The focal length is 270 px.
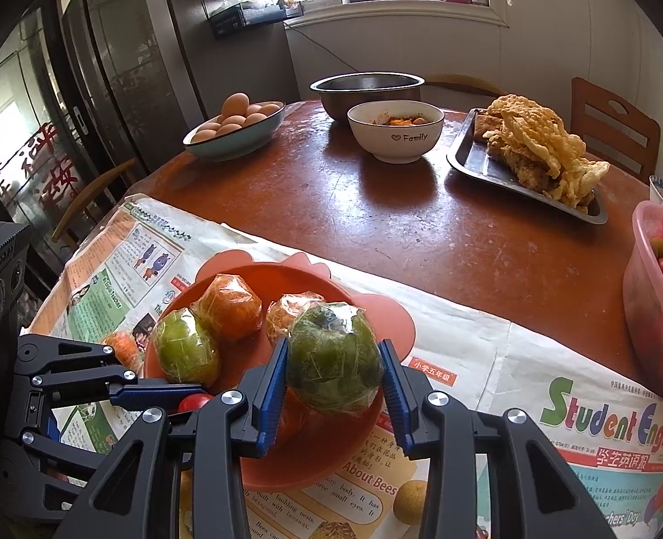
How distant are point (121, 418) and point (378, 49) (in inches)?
49.55

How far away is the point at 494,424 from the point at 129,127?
4.392 feet

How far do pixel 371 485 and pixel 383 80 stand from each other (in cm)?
57.0

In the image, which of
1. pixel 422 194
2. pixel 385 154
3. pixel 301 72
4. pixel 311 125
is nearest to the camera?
pixel 422 194

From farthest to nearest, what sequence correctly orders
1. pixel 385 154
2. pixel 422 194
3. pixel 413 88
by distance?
pixel 413 88, pixel 385 154, pixel 422 194

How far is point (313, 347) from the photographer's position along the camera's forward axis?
0.095m

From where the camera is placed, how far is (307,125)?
17.30 inches

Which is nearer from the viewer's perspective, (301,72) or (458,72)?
(458,72)

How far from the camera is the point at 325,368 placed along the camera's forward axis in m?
0.092

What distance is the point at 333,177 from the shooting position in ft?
0.978

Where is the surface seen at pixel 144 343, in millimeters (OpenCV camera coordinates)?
(-160, 61, 187)

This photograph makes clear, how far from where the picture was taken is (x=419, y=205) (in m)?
0.244

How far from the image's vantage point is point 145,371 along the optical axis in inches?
5.47

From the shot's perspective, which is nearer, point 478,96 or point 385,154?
point 385,154

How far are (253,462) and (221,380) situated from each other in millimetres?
59

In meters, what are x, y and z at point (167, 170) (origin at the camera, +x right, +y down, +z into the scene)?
(-0.322, -0.198, 0.442)

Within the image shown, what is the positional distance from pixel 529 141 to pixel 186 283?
0.369 meters

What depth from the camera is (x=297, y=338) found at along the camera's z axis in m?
0.101

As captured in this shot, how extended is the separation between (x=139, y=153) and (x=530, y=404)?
1.389 metres

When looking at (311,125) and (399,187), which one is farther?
(311,125)

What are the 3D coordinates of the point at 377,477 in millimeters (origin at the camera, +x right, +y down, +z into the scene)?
(24, 107, 109)

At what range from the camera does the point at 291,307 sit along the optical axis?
147 mm

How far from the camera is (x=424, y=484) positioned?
0.300 feet
